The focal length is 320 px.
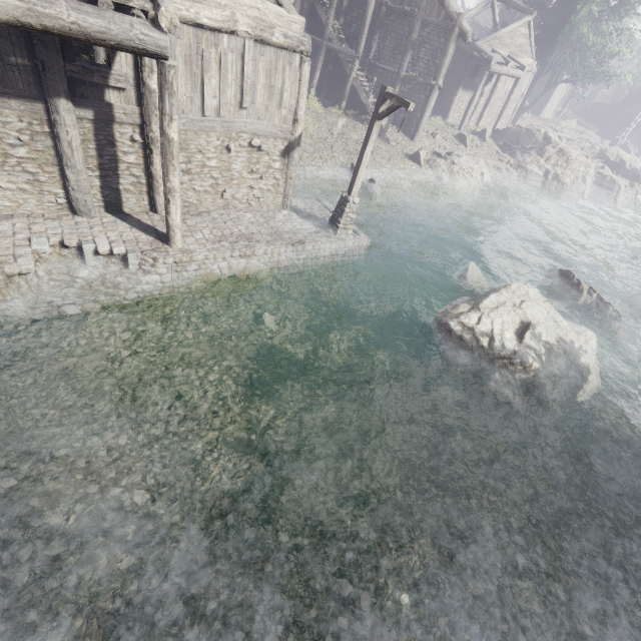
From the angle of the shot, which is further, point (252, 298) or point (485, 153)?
point (485, 153)

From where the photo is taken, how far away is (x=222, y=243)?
1050 centimetres

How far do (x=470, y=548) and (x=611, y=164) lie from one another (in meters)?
44.6

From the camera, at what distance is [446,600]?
5.84 metres

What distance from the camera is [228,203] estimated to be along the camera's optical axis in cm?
1219

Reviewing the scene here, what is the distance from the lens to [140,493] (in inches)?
238

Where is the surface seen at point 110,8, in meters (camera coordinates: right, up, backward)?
(-3.94, 5.86, -6.02)

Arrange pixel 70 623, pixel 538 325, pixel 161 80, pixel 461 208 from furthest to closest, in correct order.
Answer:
pixel 461 208
pixel 538 325
pixel 161 80
pixel 70 623

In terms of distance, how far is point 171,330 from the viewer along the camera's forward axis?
8.90 metres

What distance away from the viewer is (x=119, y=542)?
5.49 meters

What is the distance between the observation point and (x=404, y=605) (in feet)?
18.5

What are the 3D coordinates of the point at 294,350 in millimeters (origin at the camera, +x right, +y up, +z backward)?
(-758, -877, -9508)

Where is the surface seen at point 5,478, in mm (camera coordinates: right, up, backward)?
(-5667, -2838, -5766)

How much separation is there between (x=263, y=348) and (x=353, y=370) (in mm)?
2693

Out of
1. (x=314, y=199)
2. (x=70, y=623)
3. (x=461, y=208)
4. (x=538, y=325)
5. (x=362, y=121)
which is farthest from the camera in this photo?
(x=362, y=121)

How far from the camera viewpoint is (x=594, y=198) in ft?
106

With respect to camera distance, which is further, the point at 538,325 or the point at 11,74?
the point at 538,325

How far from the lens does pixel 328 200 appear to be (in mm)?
16281

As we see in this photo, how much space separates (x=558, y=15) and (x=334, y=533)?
47729 mm

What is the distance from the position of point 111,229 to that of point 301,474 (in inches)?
343

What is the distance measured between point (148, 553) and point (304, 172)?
16.9m

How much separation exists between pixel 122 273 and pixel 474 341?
412 inches

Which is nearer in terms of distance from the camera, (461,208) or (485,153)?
(461,208)
